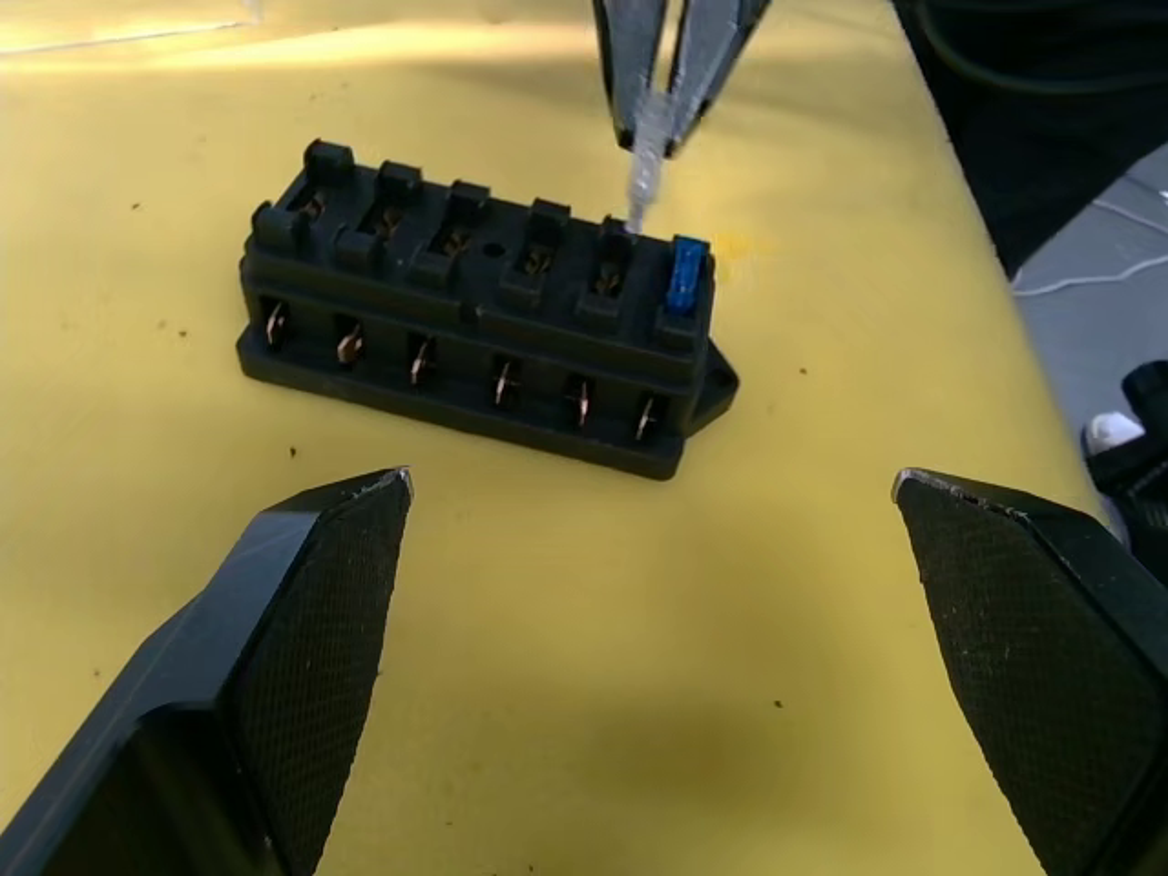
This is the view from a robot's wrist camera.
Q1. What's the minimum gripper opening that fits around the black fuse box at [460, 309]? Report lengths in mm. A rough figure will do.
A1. The black fuse box at [460, 309]: about 50 mm.

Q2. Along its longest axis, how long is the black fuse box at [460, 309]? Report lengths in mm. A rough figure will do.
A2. 104 mm, roughly.

